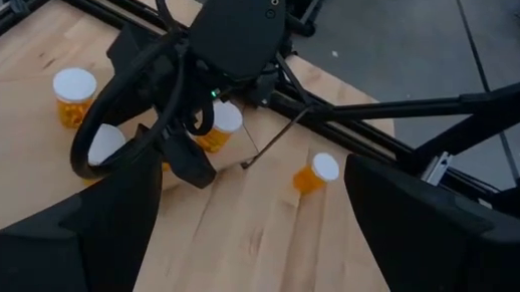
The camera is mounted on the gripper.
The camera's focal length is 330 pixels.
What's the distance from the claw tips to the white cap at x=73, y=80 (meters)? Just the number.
0.319
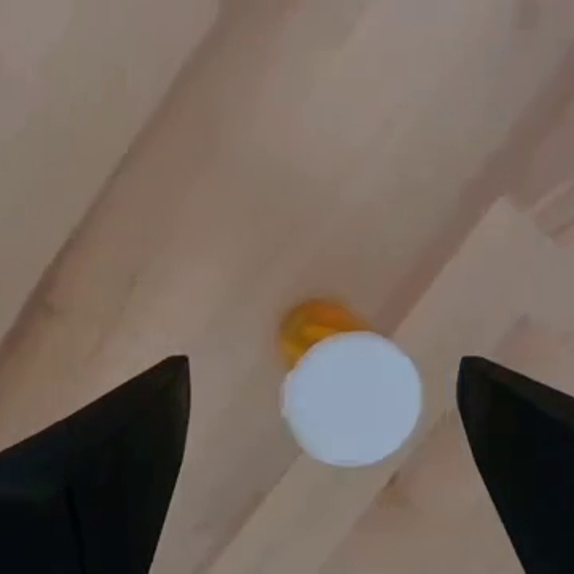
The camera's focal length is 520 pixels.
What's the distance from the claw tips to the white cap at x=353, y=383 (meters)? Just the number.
0.061
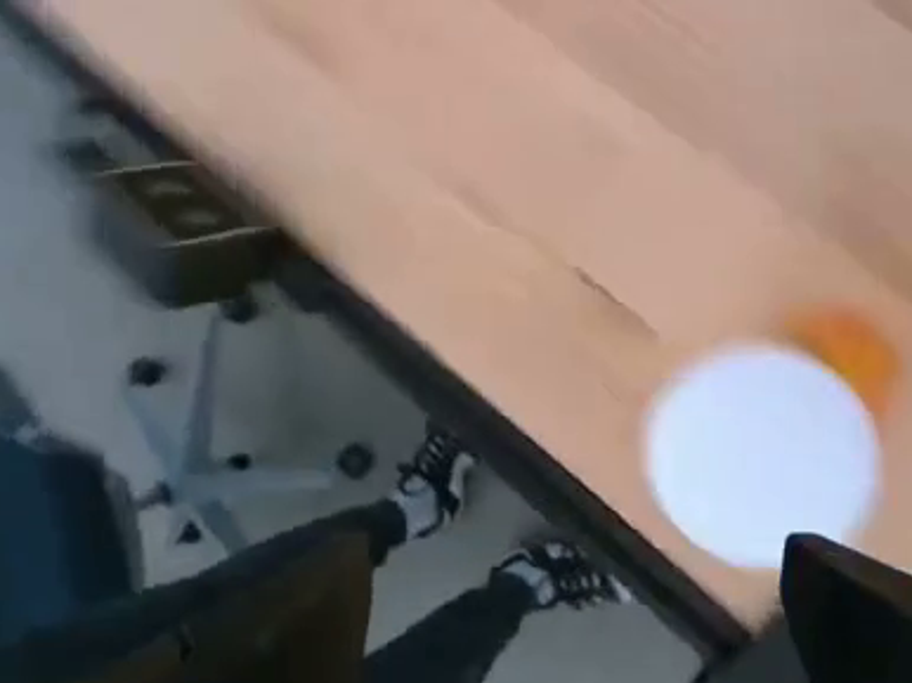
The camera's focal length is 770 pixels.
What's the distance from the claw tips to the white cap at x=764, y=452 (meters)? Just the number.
0.054
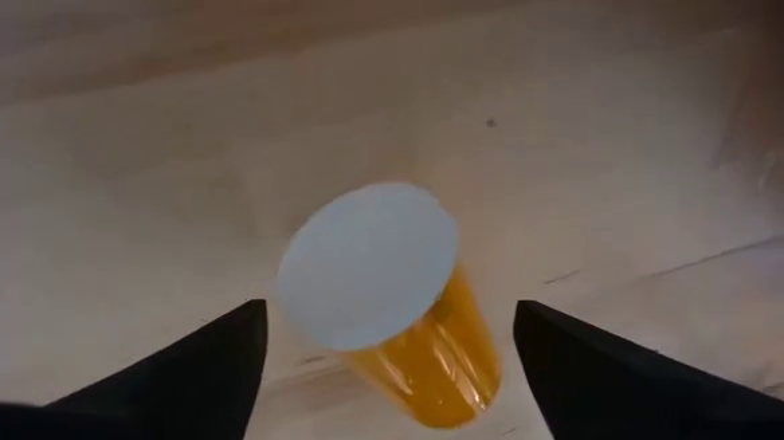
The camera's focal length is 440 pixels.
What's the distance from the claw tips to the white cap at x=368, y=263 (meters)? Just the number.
0.019
